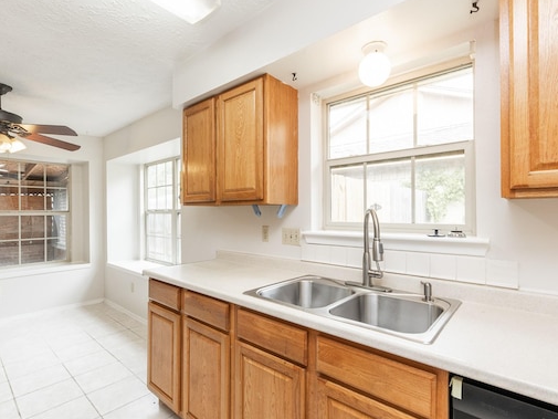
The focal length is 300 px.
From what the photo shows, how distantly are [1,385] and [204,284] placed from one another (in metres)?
2.02

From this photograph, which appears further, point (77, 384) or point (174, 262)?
point (174, 262)

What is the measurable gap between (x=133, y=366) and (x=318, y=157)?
232 centimetres

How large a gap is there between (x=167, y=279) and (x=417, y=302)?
1.39 m

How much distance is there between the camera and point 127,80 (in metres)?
2.51

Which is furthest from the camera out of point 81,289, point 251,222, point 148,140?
point 81,289

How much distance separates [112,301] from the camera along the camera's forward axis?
4.16 metres

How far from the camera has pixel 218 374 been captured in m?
1.54

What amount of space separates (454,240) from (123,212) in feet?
14.0

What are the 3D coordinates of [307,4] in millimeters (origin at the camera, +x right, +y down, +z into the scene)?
(143, -1010, 1502)

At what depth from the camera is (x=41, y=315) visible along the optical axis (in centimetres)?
376

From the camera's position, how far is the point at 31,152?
3.75 m

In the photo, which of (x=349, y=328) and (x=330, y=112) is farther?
(x=330, y=112)

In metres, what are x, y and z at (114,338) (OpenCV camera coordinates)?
(-1.69, 1.33, 3.10)

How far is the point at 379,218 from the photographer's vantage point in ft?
5.79

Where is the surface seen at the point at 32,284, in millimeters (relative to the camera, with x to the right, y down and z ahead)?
(-3069, 939, 3777)

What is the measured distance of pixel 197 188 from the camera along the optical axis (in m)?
2.24

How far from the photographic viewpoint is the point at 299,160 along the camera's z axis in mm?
2005

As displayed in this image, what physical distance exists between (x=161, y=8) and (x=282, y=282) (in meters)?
1.63

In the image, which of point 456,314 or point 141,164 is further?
point 141,164

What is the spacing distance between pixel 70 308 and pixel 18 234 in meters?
1.17

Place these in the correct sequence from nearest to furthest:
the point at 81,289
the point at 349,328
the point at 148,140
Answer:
the point at 349,328 < the point at 148,140 < the point at 81,289

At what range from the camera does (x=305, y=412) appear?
1.18 metres
